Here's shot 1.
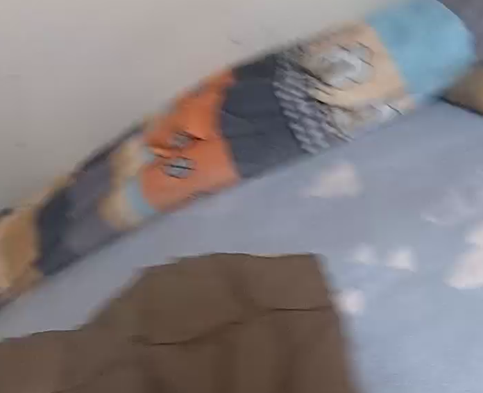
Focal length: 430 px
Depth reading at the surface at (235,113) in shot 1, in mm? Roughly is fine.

721 mm.

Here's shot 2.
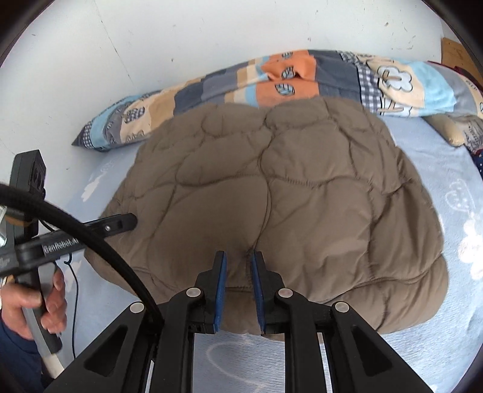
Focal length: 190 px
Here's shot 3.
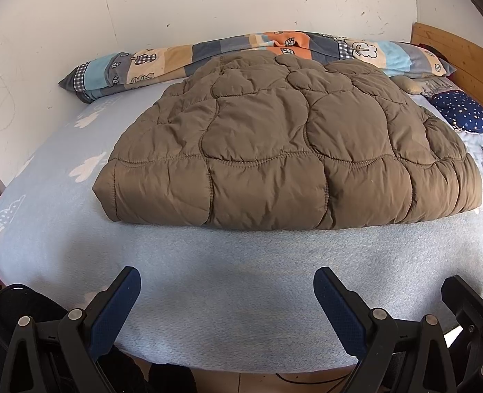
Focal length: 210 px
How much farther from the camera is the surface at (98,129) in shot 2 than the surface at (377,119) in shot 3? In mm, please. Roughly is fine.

415 mm.

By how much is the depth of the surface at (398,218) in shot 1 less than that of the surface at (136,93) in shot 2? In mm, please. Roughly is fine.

458 mm.

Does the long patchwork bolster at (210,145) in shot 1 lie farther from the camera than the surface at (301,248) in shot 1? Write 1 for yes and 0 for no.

1

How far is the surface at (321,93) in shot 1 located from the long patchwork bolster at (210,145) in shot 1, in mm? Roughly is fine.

205 mm.

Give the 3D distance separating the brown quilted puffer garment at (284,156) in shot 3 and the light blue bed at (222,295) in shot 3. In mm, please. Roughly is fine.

130 mm.

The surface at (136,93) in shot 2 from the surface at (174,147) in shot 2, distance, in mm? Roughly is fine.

1101 mm.

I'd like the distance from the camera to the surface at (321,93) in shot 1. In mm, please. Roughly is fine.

660 mm.

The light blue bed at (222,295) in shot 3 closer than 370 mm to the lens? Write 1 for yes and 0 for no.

1

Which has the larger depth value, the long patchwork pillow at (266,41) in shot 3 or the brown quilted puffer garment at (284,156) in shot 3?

The long patchwork pillow.

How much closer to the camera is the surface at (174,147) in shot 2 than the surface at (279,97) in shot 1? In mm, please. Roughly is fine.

458 mm.

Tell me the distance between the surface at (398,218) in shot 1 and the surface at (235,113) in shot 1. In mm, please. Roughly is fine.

362 mm.

